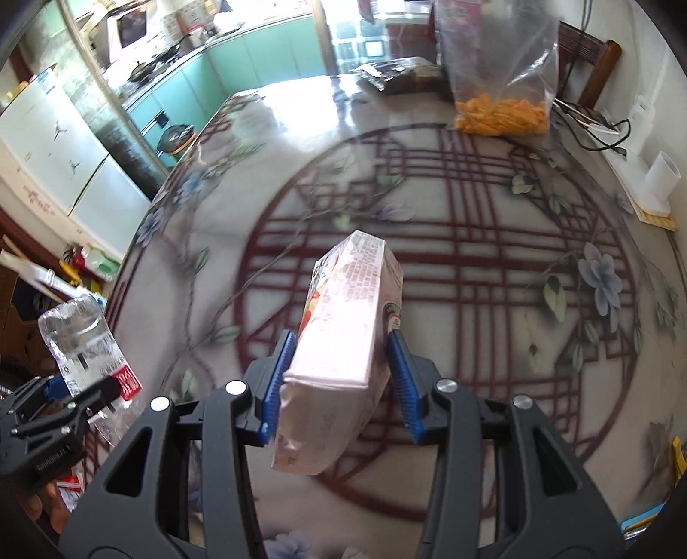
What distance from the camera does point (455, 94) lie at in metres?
0.259

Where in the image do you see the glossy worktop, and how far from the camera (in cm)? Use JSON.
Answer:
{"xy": [299, 104], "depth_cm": 39.0}

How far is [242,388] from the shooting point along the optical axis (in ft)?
0.236

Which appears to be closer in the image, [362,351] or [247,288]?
[362,351]

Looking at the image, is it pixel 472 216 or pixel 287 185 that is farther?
pixel 287 185

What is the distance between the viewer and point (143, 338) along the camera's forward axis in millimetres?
227

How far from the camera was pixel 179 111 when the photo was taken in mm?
1602

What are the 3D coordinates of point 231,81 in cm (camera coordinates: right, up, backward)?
(-112.5, 190.5, -200.3)

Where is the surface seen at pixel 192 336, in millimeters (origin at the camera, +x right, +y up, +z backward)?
(-143, -64, -219)

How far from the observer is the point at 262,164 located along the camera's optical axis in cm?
31.9

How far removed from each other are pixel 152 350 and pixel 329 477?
21.5cm

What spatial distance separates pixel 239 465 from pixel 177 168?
0.474m

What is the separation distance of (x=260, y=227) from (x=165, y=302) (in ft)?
0.450

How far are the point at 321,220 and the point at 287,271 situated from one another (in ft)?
0.198

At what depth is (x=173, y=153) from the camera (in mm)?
1468

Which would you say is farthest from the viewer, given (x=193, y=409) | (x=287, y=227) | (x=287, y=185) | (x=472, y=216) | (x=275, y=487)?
(x=287, y=185)

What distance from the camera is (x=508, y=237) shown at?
0.212 meters

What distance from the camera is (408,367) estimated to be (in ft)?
0.281
